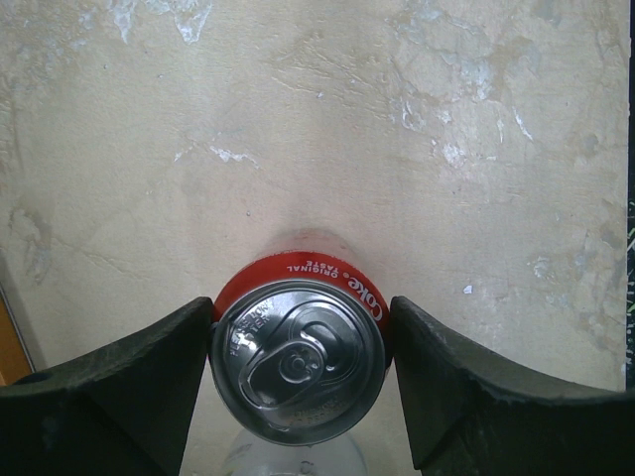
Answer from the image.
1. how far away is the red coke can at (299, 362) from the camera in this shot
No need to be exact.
It's about 116mm away.
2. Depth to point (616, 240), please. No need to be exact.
231mm.
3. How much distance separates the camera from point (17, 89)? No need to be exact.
It's roughly 221mm from the lens.
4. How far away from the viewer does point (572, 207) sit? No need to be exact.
It's 228mm away.
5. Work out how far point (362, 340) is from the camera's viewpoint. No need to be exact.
About 116mm from the camera.
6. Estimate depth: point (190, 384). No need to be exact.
I'd say 121mm.
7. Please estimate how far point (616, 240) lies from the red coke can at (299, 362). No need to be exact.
Roughly 221mm in a straight line.
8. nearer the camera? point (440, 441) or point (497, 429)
Point (497, 429) is closer to the camera.
